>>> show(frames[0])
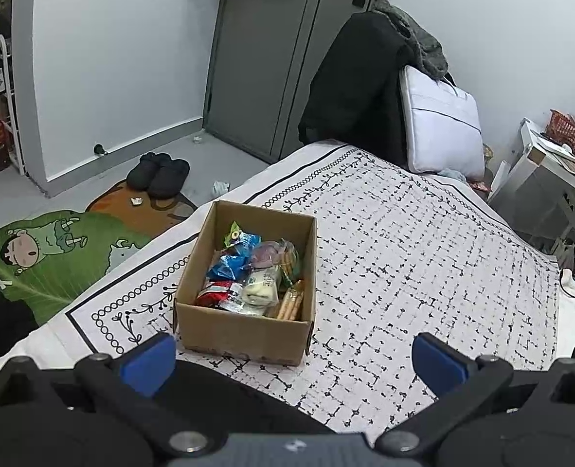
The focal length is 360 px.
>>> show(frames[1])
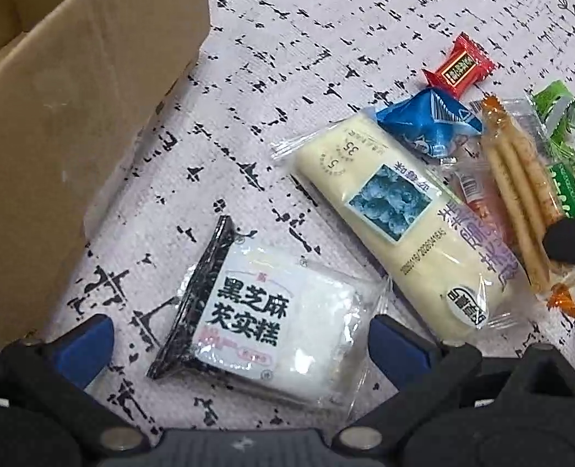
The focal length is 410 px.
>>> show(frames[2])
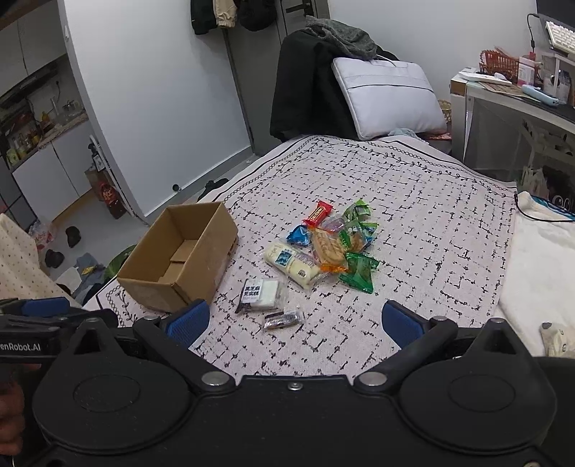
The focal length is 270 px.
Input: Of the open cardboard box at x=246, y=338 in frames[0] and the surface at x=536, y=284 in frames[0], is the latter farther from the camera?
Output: yes
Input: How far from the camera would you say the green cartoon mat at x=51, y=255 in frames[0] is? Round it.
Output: 100 cm or so.
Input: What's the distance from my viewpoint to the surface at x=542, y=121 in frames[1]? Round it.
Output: 22 cm or so.
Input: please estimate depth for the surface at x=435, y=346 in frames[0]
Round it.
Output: About 11 cm.
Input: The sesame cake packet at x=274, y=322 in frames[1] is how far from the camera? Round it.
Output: Maybe 14 cm.
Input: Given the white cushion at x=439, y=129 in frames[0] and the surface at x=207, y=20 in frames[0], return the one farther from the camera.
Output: The surface at x=207, y=20 in frames[0], I'd say.
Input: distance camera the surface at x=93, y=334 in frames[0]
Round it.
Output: About 40 cm from the camera.
